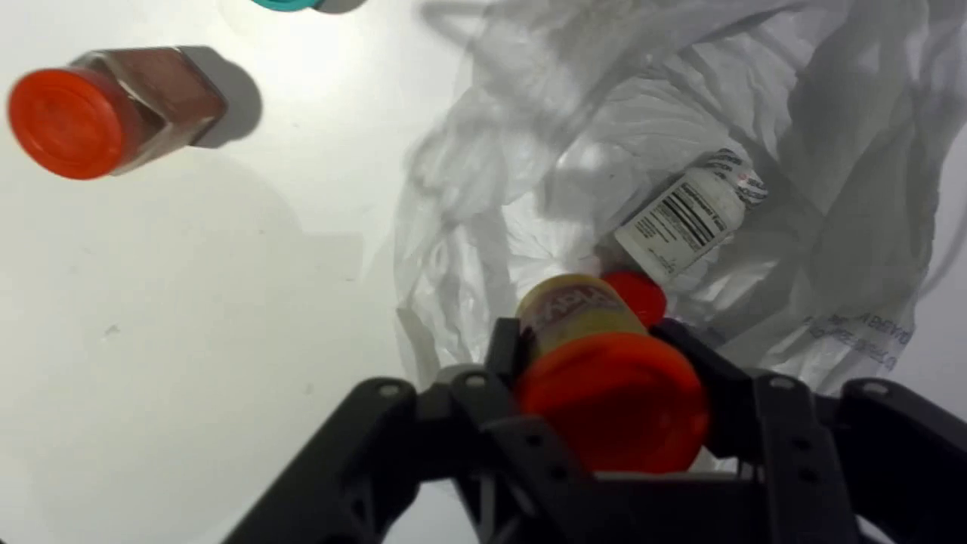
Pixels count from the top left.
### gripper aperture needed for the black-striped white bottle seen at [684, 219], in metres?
0.046 m

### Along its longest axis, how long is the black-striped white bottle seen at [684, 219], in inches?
3.3 in

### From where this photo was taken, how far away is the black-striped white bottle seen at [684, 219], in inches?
12.8 in

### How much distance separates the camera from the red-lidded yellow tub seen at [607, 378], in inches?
5.0 in

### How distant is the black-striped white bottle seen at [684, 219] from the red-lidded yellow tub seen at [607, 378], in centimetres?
22.3 cm

